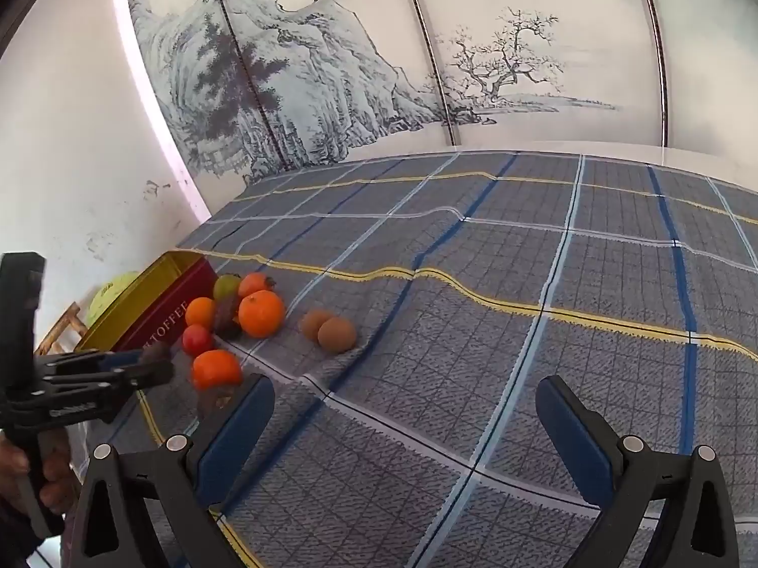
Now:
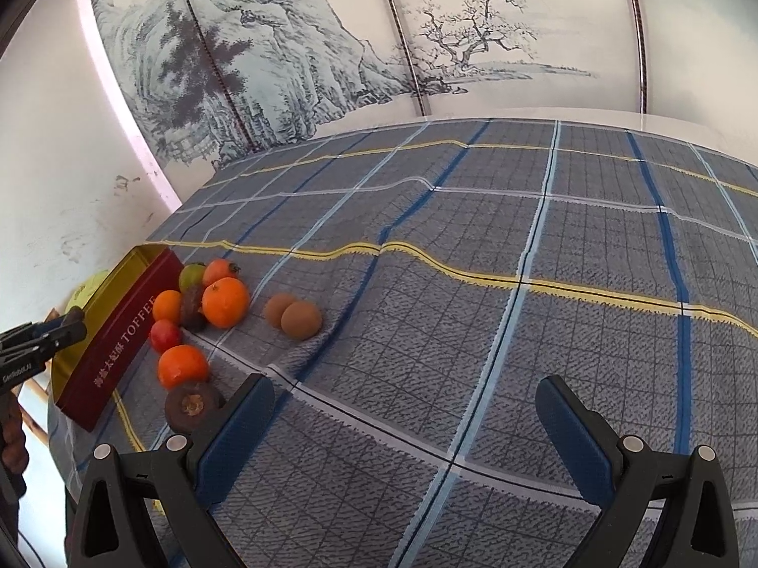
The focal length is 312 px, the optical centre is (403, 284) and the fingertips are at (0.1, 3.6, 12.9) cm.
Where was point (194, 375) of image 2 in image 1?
[228, 379]
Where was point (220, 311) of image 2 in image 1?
[256, 321]
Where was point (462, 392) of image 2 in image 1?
[485, 407]
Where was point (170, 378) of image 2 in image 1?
[204, 380]
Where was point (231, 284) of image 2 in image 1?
[268, 297]
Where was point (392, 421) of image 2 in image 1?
[421, 430]
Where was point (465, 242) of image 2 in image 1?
[492, 272]
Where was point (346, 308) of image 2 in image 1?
[380, 327]
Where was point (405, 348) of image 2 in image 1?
[435, 365]
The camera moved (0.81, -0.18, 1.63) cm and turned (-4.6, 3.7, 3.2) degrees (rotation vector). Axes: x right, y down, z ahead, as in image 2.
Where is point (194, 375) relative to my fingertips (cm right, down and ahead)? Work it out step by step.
In image 1: (228, 379)
Lens distortion: too large to triangulate
Depth ~ 16.3 cm
Right of the camera ~ -13.6 cm
Down from the camera ~ 5.9 cm
Offset = (right, down, depth) - fingertips = (-13.6, 5.9, 16.3) - (0.1, 3.6, 12.9) = (-13.7, 2.3, 3.4) cm
Between the fingers? no
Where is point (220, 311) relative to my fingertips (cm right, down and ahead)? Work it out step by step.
In image 1: (256, 321)
Lens distortion: too large to triangulate
Depth ~ 20.2 cm
Right of the camera ~ -13.6 cm
Down from the camera ~ 2.0 cm
Offset = (right, down, depth) - fingertips = (-13.6, 2.0, 20.2) - (0.1, 3.6, 12.9) = (-13.7, -1.6, 7.3) cm
Between the fingers? no
